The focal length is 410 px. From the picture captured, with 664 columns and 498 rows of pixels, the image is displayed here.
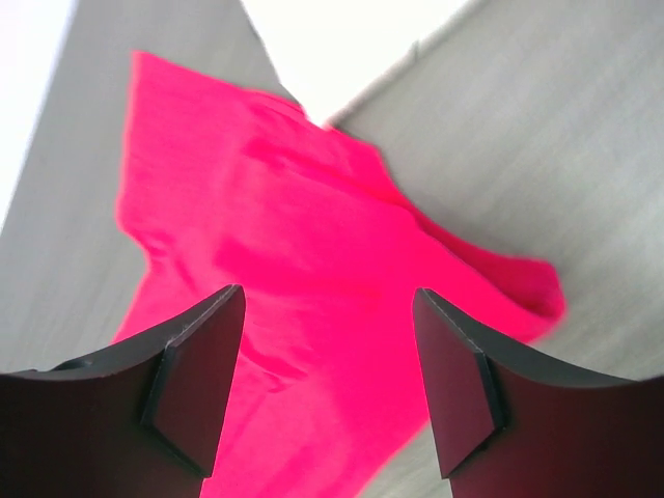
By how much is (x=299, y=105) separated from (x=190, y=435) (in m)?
0.285

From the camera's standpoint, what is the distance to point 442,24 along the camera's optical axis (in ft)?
0.807

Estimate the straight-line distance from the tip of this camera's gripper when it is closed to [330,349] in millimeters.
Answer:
187

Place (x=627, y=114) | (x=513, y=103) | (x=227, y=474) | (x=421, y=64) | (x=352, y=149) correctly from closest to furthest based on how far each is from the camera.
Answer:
(x=627, y=114) → (x=513, y=103) → (x=421, y=64) → (x=352, y=149) → (x=227, y=474)

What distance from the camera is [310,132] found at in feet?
1.059

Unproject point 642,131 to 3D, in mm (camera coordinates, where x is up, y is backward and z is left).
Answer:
(63, -216, -166)

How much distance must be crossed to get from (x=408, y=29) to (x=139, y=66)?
32.8 cm

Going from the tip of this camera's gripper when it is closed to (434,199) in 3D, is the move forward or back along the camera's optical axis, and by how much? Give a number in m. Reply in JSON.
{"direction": "forward", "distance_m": 0.129}

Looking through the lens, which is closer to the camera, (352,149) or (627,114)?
(627,114)

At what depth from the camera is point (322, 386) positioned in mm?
333

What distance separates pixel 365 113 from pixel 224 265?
19.1cm

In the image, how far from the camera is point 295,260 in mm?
339

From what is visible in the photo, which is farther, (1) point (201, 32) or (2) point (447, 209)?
(1) point (201, 32)

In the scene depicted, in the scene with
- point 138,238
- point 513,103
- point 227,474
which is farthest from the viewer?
point 138,238

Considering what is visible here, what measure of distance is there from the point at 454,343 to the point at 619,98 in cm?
20.6

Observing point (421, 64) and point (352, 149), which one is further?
point (352, 149)

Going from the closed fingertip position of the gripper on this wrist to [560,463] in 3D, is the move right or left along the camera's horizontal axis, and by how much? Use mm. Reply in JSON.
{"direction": "right", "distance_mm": 36}

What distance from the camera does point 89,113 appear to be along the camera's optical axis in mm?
500

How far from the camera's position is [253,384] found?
374mm

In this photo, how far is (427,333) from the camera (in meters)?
0.127

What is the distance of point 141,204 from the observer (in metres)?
0.451

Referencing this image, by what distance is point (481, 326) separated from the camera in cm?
10.4

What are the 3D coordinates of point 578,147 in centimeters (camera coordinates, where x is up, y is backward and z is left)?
(5.8, -23.2, -14.1)

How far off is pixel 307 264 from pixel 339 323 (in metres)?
0.054

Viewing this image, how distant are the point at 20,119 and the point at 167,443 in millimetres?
690

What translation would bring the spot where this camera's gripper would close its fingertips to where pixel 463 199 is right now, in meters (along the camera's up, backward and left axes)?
(0.050, -0.119, -0.088)

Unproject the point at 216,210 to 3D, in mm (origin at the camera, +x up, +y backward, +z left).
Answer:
(37, -388, 112)
